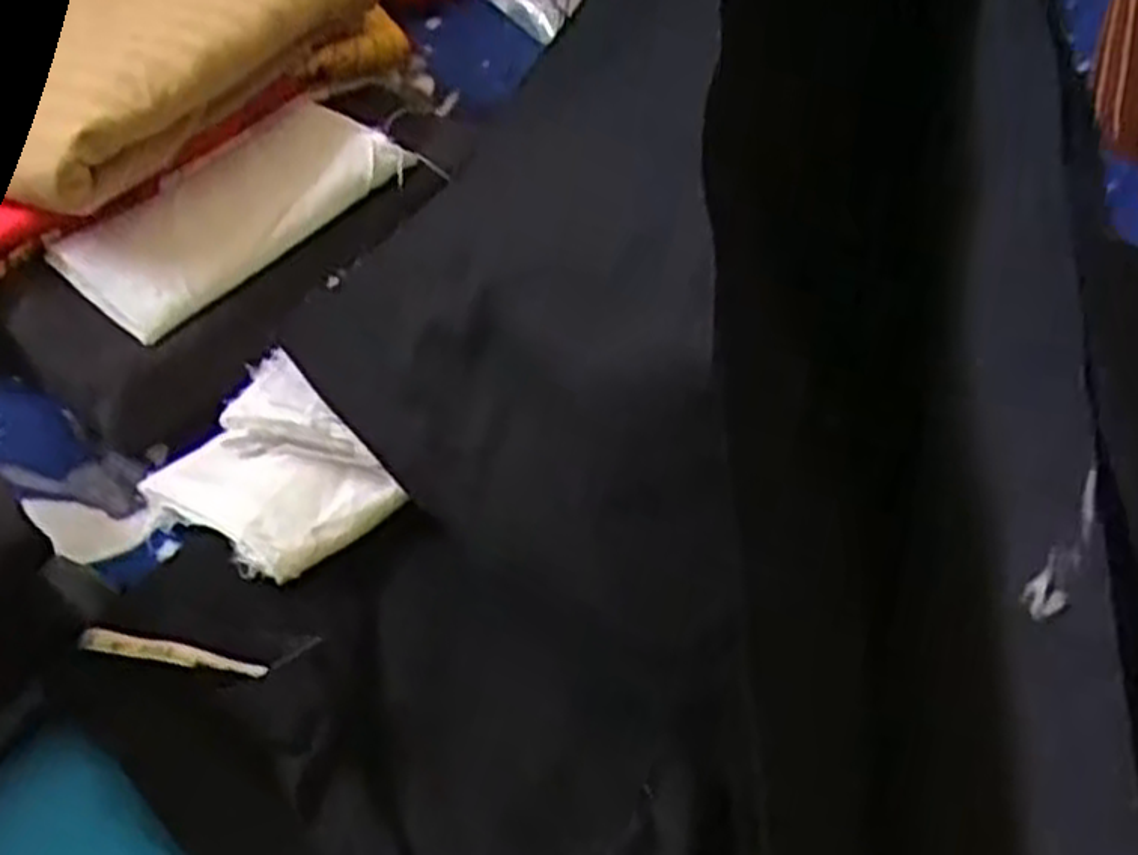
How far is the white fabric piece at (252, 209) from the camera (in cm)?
64.4
